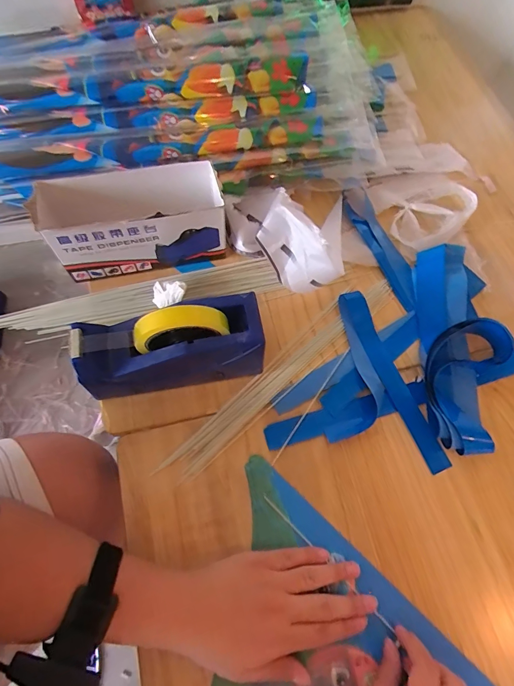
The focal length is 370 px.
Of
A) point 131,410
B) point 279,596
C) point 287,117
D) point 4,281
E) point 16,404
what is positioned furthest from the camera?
point 4,281

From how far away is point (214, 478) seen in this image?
16.60 inches

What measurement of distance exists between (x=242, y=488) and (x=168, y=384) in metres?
0.146

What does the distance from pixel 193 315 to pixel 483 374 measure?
1.235 ft

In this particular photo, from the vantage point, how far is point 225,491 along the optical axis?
416mm

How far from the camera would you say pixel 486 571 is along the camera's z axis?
15.43 inches

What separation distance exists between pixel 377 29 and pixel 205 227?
740 millimetres

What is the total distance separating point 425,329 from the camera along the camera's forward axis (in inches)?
19.81

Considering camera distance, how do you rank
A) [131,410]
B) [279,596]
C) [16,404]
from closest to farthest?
[279,596] → [131,410] → [16,404]

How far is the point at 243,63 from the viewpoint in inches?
20.17

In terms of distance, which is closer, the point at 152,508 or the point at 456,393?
the point at 152,508

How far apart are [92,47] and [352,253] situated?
470 millimetres

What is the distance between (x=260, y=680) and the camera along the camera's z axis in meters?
0.338

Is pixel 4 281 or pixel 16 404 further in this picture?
pixel 4 281

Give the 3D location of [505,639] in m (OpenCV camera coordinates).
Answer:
(0.250, 0.298, 0.375)

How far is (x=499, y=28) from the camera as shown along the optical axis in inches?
34.66

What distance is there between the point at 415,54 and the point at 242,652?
1071 mm

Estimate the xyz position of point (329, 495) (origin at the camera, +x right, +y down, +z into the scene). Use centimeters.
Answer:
(8.2, 17.3, 42.1)

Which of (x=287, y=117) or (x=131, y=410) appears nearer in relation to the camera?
(x=131, y=410)

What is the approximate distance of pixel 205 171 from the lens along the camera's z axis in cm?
46.8

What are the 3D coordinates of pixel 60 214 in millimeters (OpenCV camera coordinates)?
(-256, -168, 484)

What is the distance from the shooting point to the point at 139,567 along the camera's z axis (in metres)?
0.342

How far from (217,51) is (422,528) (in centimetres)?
65.8
